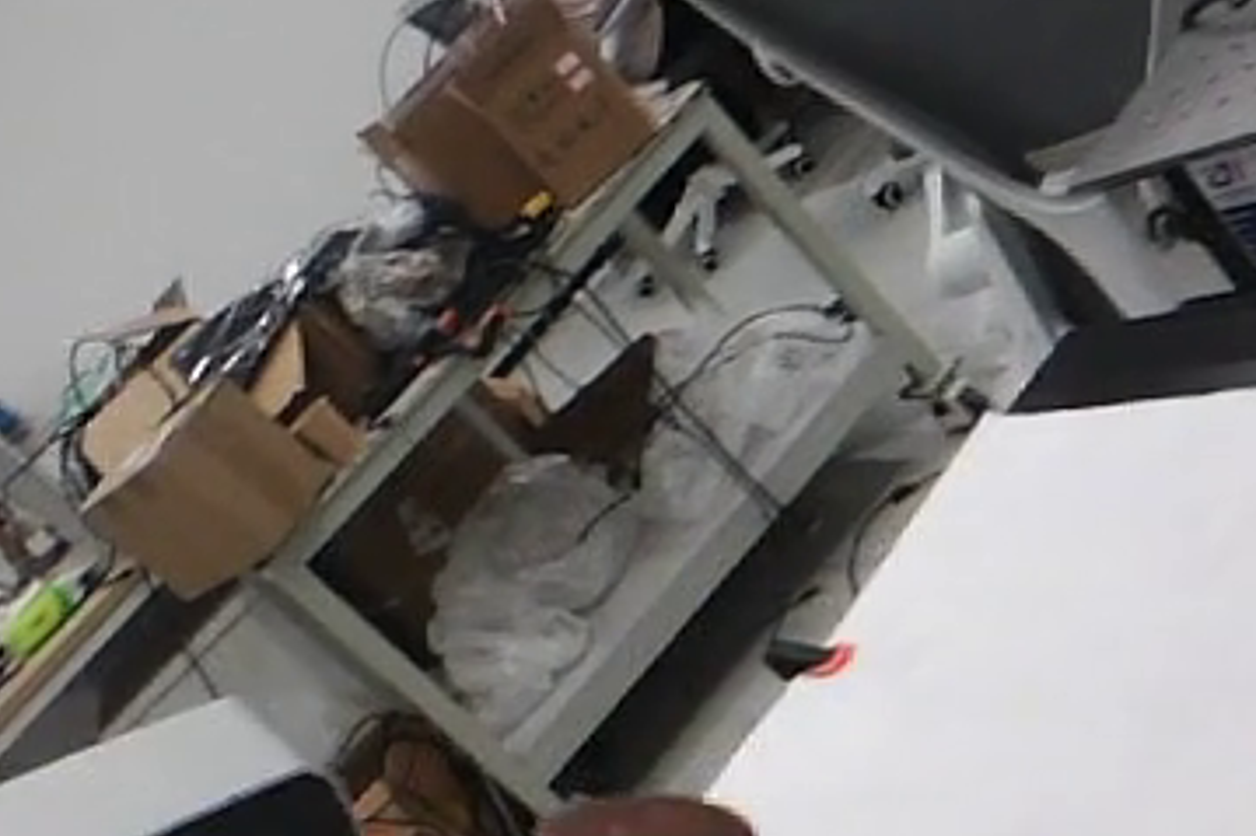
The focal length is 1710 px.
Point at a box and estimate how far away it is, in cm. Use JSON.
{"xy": [523, 117], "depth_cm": 244.7}
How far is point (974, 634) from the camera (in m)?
0.75
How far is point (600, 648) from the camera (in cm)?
271.4
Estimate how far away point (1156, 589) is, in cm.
67.2
